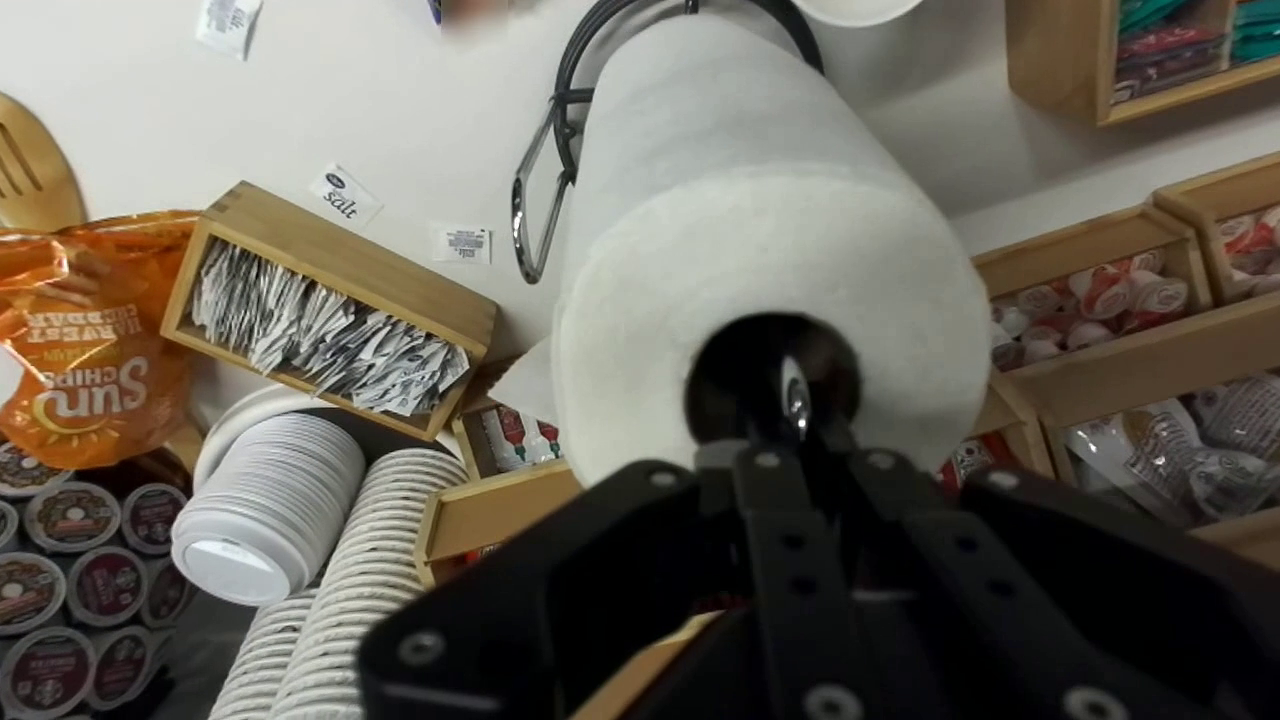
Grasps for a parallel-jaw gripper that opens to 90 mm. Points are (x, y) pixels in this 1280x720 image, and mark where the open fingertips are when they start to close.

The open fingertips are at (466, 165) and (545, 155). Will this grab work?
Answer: No

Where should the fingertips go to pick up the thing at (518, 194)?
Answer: [[479, 239], [563, 221]]

